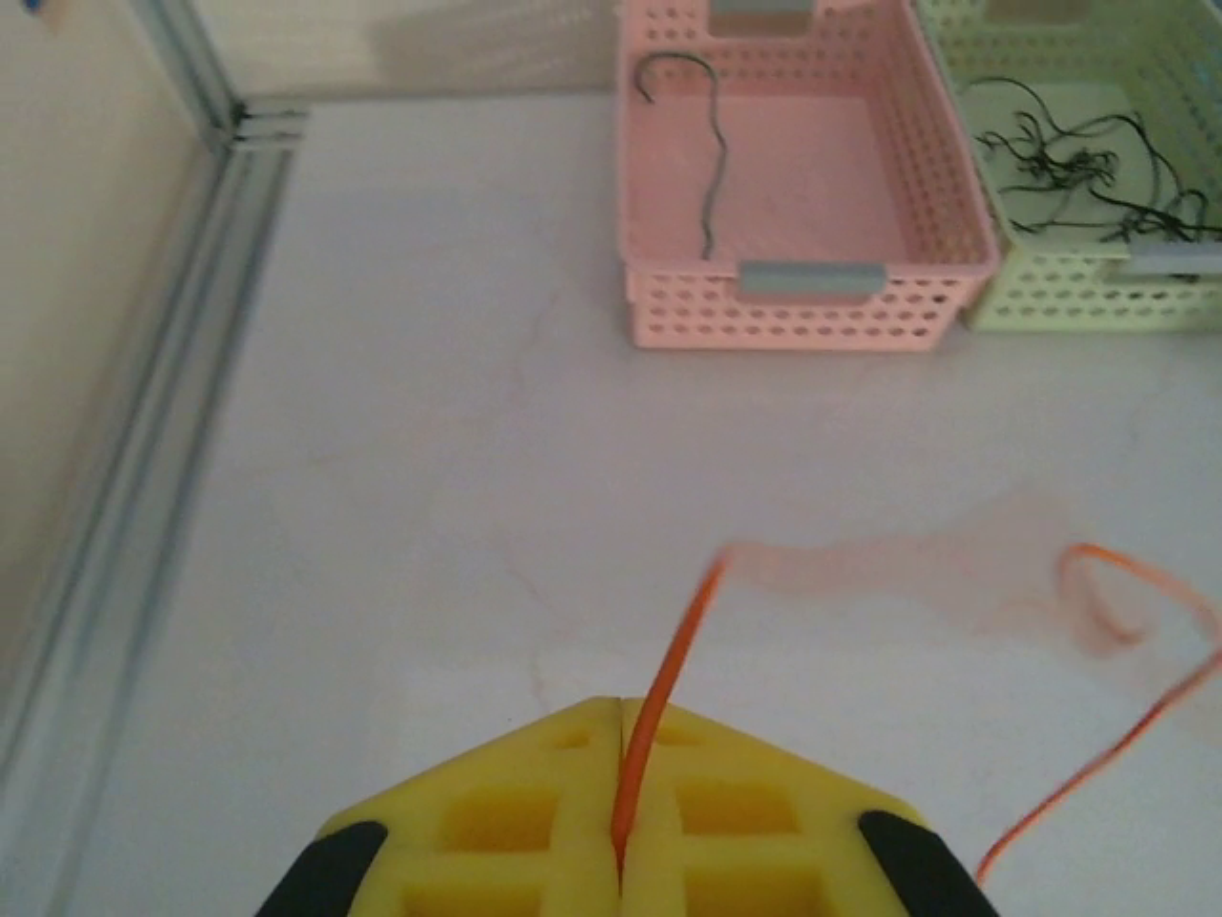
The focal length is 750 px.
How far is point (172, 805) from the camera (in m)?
0.34
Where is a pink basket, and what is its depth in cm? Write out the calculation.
Location: (850, 234)
Edge pixels: (621, 175), (974, 175)
Size in the image = 974 - 621 = 353 px
True size: about 24.3 cm
Distance = focal length * true size / size in the image = 750 * 24.3 / 353 = 51.6 cm
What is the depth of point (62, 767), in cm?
36.5
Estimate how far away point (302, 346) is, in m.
0.49
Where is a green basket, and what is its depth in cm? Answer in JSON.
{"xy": [1096, 58], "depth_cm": 59.9}
